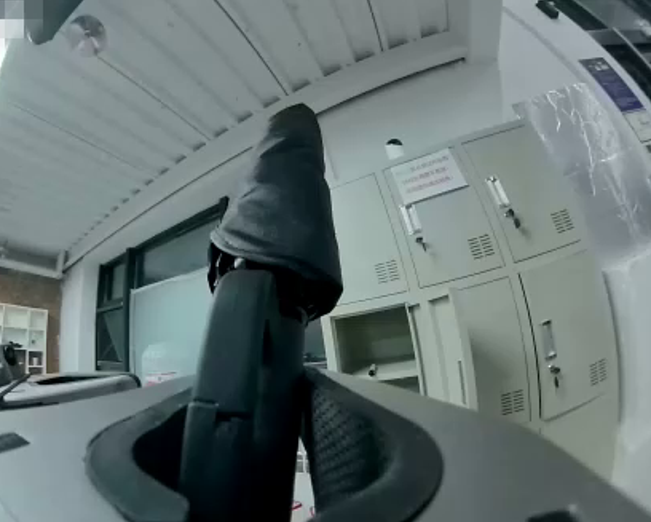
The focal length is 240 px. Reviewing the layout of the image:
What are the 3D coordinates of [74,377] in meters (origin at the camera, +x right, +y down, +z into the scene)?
(-0.221, 0.114, 0.133)

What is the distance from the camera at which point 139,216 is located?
2.031m

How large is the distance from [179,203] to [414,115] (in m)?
2.042

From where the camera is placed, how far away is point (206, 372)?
7.0 cm

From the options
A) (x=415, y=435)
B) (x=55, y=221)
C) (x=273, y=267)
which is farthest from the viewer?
(x=55, y=221)

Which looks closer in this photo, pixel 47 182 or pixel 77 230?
pixel 47 182

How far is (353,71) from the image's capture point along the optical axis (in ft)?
4.636

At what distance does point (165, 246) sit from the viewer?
2.371 m

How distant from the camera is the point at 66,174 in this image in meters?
1.367

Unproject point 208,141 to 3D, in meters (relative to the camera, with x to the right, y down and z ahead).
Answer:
(-0.944, -1.018, 1.716)

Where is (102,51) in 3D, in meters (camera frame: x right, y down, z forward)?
(-1.214, -1.257, 0.729)

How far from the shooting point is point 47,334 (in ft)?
7.026

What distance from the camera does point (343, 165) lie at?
1426 mm

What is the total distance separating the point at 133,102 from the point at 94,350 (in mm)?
3286

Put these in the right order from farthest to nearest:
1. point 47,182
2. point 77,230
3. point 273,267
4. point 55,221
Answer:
1. point 77,230
2. point 55,221
3. point 47,182
4. point 273,267

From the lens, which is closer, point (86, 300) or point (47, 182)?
point (47, 182)

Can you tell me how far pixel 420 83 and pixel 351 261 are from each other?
1.379 meters

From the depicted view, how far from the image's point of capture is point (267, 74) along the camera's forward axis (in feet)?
4.377

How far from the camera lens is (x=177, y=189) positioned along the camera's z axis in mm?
1831

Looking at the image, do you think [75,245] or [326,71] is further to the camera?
[75,245]

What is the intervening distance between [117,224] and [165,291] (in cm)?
104.3

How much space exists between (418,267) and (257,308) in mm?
727

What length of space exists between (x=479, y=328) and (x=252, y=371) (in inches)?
29.80
